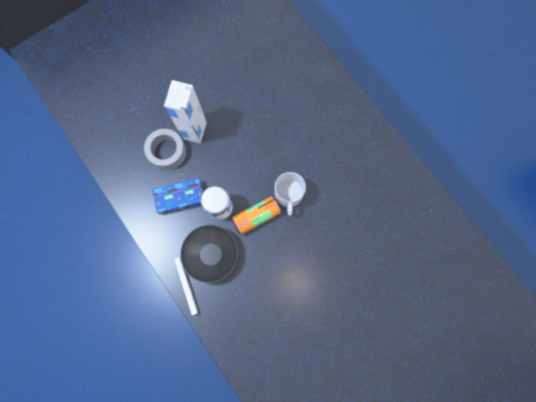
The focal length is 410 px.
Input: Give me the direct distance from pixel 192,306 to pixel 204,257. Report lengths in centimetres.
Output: 13.7
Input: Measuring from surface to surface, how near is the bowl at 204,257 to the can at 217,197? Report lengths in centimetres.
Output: 2.0
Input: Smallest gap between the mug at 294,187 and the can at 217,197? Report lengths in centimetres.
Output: 12.5
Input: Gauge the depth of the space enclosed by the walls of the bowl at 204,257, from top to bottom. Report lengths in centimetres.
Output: 3.9
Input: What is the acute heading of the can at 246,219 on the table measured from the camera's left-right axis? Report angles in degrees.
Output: 29
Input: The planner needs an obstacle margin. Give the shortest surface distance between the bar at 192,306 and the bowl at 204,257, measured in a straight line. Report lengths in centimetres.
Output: 1.5
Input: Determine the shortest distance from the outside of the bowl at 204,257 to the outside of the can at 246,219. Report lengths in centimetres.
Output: 1.9
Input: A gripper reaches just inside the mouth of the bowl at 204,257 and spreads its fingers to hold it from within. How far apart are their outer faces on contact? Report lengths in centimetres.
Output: 15.3
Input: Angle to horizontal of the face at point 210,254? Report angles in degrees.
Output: 0
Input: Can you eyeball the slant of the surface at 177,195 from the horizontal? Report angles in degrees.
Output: 0
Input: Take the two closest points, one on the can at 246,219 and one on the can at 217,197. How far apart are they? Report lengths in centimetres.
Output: 1.5
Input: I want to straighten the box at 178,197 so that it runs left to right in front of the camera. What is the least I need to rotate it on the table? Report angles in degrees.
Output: 14
